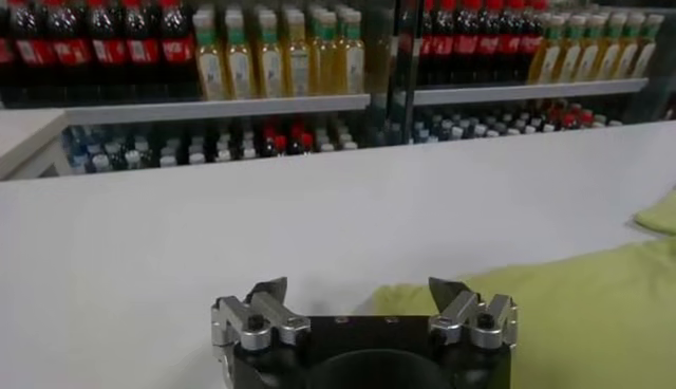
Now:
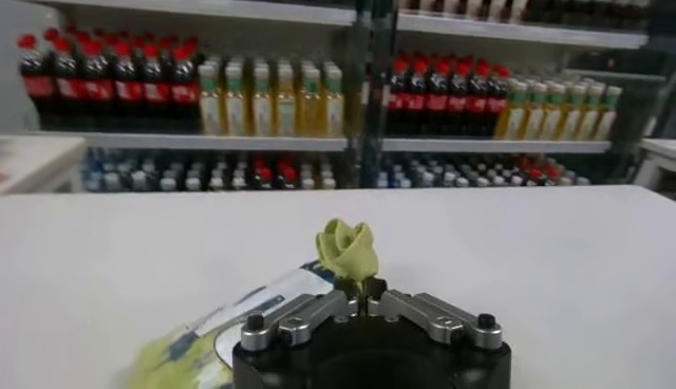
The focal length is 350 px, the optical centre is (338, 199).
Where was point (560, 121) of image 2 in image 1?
[597, 58]
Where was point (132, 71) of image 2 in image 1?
[110, 26]
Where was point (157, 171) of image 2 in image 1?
[152, 150]
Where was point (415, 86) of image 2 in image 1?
[444, 26]
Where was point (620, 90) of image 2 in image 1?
[661, 18]
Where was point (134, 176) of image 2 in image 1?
[127, 156]
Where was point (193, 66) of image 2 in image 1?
[186, 15]
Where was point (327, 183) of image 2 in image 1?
[349, 147]
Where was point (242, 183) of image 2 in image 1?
[253, 154]
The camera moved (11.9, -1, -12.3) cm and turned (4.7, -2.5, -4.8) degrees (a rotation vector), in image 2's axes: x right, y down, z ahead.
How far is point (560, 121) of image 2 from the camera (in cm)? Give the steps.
Match in image 1: (597, 58)
Lens distortion: small
With the camera's turn undone = (597, 58) rotated by (-4.7, 2.5, 4.8) degrees = (624, 109)
Shift in x = 624 - 560 = 64 px
Pixels from centre = 624 - 338 = 286 px
Depth = (focal length * move right - pixels from centre * move ahead) / shift = (350 * 11.9 - 286 * (-12.3)) / 64 = (4165 - (-3517.8)) / 64 = 7682.8 / 64 = 120.0 cm
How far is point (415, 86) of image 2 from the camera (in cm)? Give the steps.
Match in image 1: (444, 26)
Lens distortion: small
With the camera's turn undone = (444, 26) rotated by (-4.7, 2.5, 4.8) degrees = (470, 68)
Shift in x = 470 - 415 = 55 px
Pixels from centre = 470 - 338 = 132 px
Depth = (focal length * move right - pixels from centre * move ahead) / shift = (350 * 11.9 - 132 * (-12.3)) / 55 = (4165 - (-1623.6)) / 55 = 5788.6 / 55 = 105.2 cm
